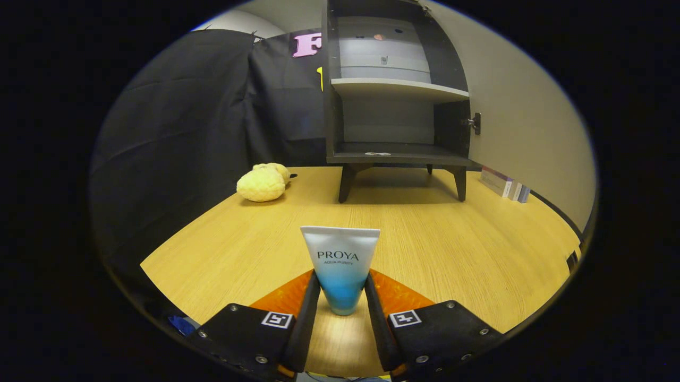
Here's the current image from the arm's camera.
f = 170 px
The distance from the camera to the table near (451, 249) is 23.9 cm.
The distance from the camera to the open cabinet near (396, 90) is 31.9 cm.
The distance from the camera to the surface at (247, 208) is 39.5 cm.
